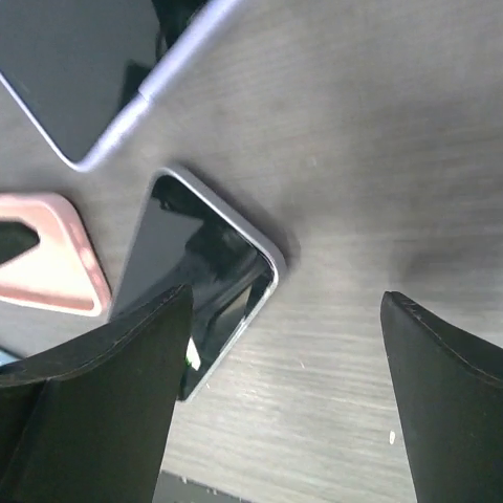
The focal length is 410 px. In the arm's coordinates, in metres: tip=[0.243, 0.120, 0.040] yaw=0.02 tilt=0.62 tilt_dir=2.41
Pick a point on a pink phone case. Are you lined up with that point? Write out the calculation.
Pink phone case: pixel (57, 277)
Spot straight below the gripper: (316, 268)
Offset right in the image ≈ -0.180 m
Offset up in the image ≈ -0.051 m
Image right, in the arm's axes = (cos(yaw), sin(yaw)) = (cos(0.02), sin(0.02)) = (1.000, 0.020)
Image up, in the arm's axes = (-sin(yaw), cos(yaw)) = (-0.020, 1.000)
Move = offset right × image right + offset up × image up = -0.180 × (1.000, 0.020) + (-0.051) × (-0.020, 1.000) = (-0.179, -0.055) m
New position = tip + move = (0.243, 0.120) + (-0.179, -0.055) = (0.064, 0.065) m
Distance to move = √((-0.179)² + (-0.055)²) = 0.187 m
Lined up (within 0.02 m)? 0.187 ≥ 0.02, so no
